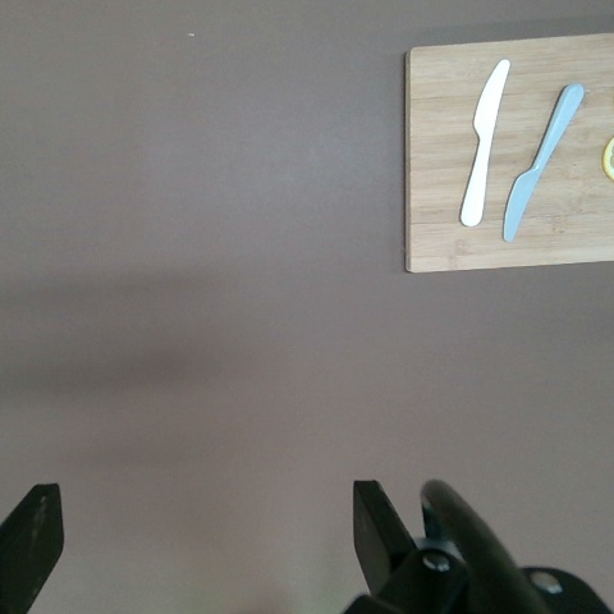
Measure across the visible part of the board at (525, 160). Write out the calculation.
Actual span ≈ 23.9 cm
Endpoints: (525, 40), (525, 265)
Apparent span = 265 - 40 = 225 px
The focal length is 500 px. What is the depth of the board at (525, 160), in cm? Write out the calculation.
Depth = focal length × actual span / apparent span = 500 × 23.9 / 225 = 53.1 cm
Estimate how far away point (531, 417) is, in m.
0.609
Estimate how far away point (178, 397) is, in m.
0.603
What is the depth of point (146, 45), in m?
0.526
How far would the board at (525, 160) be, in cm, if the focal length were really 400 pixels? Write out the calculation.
Depth = focal length × actual span / apparent span = 400 × 23.9 / 225 = 42.5 cm
